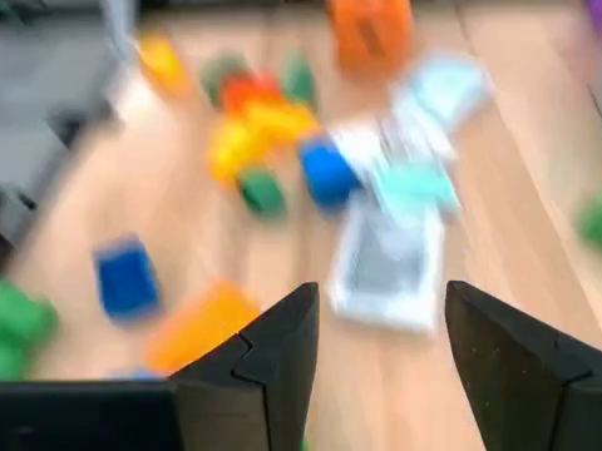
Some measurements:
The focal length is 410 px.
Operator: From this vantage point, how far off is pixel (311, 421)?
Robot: roughly 23.0 centimetres
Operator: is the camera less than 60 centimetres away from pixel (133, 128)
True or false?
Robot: true
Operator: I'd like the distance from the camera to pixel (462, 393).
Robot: roughly 22.6 centimetres
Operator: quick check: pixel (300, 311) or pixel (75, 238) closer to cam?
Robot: pixel (300, 311)
